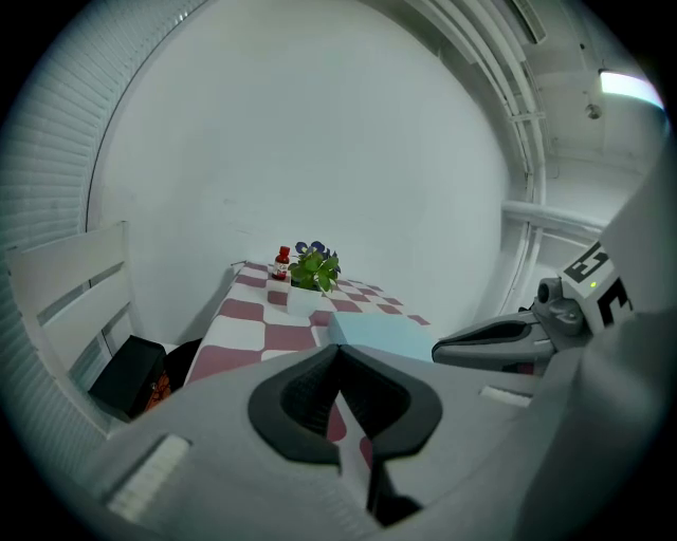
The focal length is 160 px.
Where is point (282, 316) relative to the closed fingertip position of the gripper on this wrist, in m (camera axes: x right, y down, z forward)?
(-0.119, 0.038, 0.191)

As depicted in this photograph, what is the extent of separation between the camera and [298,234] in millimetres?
611

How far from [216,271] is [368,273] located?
677mm

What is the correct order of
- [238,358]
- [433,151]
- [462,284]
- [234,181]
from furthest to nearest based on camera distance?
[462,284]
[433,151]
[234,181]
[238,358]

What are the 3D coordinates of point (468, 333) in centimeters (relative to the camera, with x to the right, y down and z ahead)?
(12.8, 6.3, 12.7)

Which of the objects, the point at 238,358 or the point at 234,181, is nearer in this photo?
the point at 238,358

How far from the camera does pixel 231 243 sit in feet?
1.70

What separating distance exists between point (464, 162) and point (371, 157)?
91.1 centimetres

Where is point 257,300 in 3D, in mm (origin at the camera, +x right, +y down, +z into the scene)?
(-176, 66, 321)

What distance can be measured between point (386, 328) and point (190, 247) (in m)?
0.68

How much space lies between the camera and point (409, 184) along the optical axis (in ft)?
2.46

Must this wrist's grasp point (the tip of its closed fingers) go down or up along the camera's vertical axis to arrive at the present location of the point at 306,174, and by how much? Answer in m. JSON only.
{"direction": "up", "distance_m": 0.420}

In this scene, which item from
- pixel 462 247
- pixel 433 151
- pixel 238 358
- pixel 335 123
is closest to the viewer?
pixel 238 358

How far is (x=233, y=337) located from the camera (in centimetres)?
20.0

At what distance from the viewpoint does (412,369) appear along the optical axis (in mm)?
61

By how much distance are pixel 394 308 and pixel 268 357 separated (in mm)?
465

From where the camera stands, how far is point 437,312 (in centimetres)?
125.8

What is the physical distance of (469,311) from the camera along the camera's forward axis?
1667 millimetres

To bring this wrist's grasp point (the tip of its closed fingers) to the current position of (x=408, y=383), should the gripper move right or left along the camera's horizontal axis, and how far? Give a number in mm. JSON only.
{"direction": "right", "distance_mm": 20}

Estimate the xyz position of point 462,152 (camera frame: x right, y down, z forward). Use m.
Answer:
(0.928, -0.885, 0.852)

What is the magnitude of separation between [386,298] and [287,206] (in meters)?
0.54

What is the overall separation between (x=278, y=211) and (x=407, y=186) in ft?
2.16

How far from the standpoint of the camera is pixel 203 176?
40.8cm

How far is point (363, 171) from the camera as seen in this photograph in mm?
634

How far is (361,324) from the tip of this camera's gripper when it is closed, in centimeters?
19.1

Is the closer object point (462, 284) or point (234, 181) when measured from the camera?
point (234, 181)
